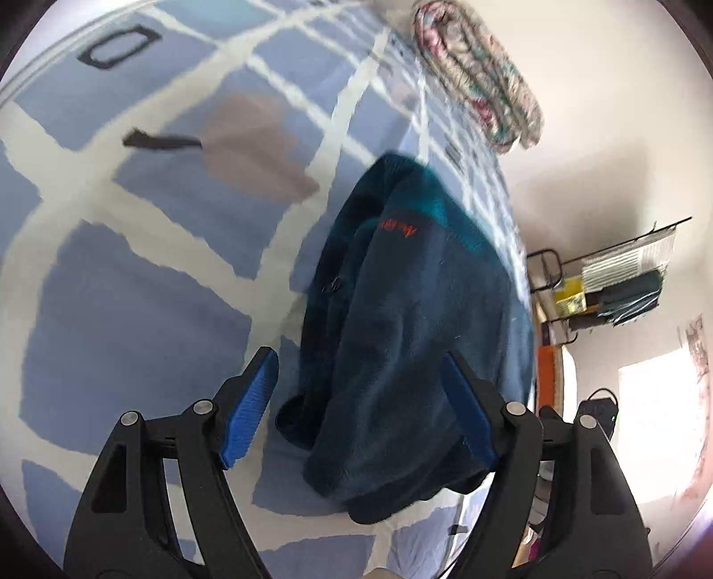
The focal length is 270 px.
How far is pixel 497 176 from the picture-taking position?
0.83 m

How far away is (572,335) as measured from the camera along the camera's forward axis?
2382 mm

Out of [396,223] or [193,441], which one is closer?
[193,441]

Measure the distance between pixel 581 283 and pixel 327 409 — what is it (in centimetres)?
246.3

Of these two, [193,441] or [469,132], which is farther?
[469,132]

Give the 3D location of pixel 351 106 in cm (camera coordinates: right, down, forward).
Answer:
(-0.8, -21.1, 28.2)

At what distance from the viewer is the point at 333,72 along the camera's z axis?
10.93 inches

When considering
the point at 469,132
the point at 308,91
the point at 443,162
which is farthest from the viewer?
the point at 469,132

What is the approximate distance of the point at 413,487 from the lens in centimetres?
13.7

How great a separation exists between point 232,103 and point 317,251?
142mm

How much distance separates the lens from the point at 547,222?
1.77m

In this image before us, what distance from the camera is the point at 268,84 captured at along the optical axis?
0.20 metres

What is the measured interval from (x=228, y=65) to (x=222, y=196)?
5.78 inches

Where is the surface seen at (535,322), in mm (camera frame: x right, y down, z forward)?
(1271, 293, 1644)

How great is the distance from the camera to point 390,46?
51.2 cm

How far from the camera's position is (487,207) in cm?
58.1

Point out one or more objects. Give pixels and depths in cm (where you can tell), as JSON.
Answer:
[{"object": "navy fleece jacket", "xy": [401, 339], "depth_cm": 13.5}, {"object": "folded floral quilt", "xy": [481, 76], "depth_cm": 69.7}, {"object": "black rack", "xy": [624, 276]}, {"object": "blue-and-white checked bed sheet", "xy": [134, 312], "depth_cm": 10.1}]

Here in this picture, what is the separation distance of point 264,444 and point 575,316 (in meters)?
2.83
